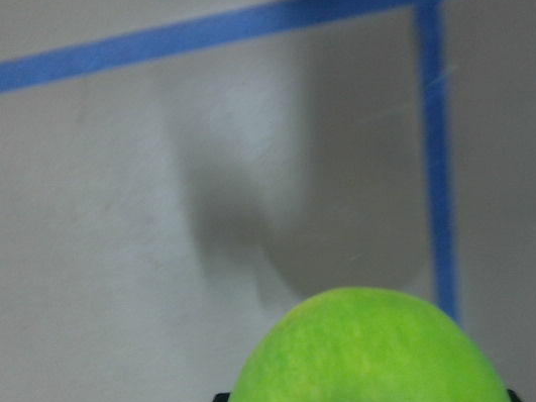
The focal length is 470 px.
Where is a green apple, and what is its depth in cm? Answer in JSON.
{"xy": [366, 385], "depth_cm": 13.4}
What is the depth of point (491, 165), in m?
0.193
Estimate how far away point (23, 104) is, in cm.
18.0
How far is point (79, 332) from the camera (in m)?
0.212
